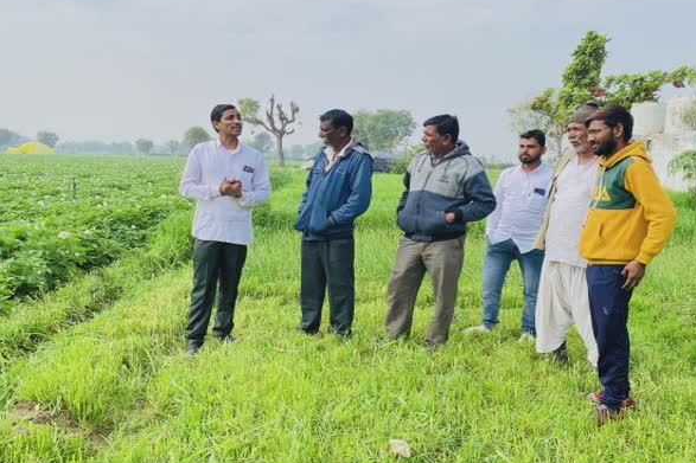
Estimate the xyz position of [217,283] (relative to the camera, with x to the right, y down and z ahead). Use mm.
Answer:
(-1082, 436, 4368)

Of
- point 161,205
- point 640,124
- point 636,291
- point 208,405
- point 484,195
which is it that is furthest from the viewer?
point 640,124

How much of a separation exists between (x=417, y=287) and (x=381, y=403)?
1.36 metres

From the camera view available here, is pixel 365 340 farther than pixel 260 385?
Yes

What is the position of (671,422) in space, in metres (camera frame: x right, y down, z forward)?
(1.77, 1.04, 2.79)

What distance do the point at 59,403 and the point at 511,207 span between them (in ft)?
11.7

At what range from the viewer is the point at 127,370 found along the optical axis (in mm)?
3465

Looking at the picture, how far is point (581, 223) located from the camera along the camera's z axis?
339 cm

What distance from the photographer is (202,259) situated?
3953 mm

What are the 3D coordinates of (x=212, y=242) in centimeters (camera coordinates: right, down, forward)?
(-101, 8, 395)

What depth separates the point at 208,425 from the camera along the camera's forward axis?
8.76 feet

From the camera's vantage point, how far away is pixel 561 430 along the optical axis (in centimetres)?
266

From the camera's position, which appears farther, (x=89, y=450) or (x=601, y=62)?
(x=601, y=62)

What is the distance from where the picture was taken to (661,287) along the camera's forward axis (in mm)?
5993

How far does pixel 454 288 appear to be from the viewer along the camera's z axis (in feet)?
13.0

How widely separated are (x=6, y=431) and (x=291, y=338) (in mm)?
1974

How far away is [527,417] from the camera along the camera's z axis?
2781 millimetres

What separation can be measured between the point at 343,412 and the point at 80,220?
6.68 metres

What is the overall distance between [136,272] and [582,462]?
5.51 m

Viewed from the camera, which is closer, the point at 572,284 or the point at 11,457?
the point at 11,457

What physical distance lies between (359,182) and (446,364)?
4.87 ft

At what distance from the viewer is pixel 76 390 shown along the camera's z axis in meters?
2.99

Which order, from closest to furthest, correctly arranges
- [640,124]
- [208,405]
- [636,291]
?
[208,405], [636,291], [640,124]
